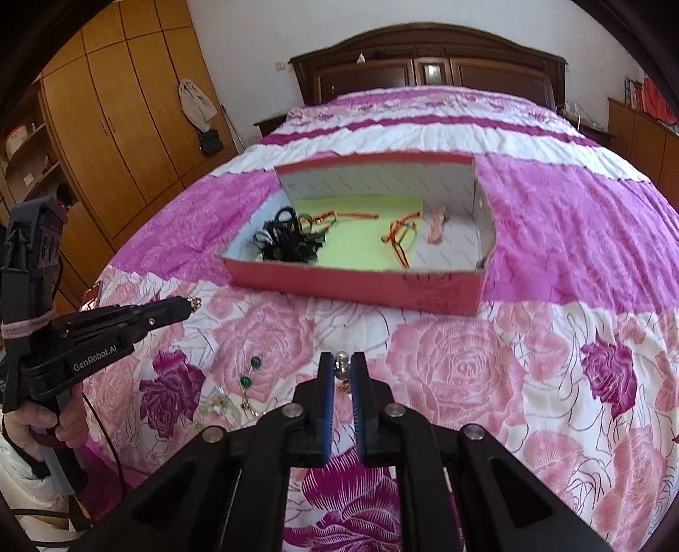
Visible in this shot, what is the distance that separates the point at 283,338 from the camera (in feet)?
0.765

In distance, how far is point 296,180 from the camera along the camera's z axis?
0.340m

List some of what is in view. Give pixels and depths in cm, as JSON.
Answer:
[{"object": "pearl earring", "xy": [342, 363], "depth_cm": 11.7}]

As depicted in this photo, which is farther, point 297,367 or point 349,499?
point 297,367

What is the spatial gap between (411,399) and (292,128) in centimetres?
121.4

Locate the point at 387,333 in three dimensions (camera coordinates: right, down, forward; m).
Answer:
(0.038, 0.031, 0.207)

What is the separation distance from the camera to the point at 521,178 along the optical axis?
1.062ft

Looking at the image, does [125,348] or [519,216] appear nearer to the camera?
[125,348]

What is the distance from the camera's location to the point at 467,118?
26.38 inches

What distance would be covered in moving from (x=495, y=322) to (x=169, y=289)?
40.6cm

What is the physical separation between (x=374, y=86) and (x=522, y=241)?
1758 millimetres

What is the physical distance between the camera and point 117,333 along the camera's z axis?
11.1cm

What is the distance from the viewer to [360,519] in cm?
11.3

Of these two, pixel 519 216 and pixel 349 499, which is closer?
pixel 349 499

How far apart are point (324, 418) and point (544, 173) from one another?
0.542 metres

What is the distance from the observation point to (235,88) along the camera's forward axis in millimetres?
1636

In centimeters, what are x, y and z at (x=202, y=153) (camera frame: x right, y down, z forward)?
(-119.2, -123.2, 178.5)

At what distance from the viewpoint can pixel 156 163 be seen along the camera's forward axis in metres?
1.421
